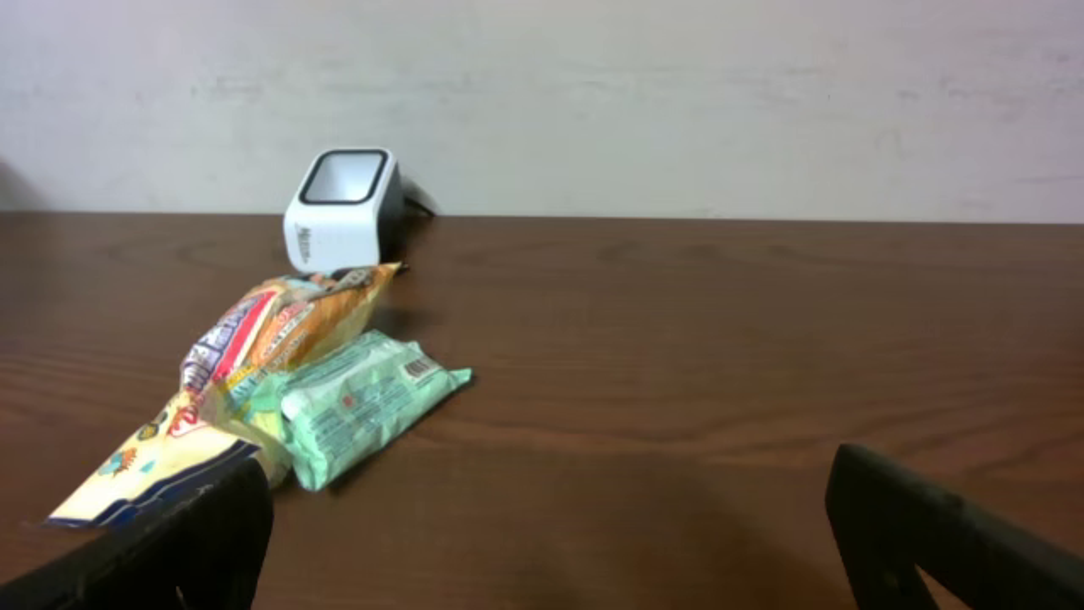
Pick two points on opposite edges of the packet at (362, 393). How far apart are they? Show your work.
Physical size ≈ 6.2 cm
Opposite edges: (335, 353), (392, 438)
Size in the image = √((392 - 335)² + (438 - 353)²) = 102 px
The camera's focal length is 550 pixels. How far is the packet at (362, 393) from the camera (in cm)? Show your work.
Distance from the camera = focal length × physical size / size in the image = 550 × 6.2 / 102 = 33.4 cm
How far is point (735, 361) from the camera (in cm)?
38.2
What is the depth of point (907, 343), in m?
0.40
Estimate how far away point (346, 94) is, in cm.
56.7
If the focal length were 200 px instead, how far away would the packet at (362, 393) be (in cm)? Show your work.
Distance from the camera = focal length × physical size / size in the image = 200 × 6.2 / 102 = 12.2 cm
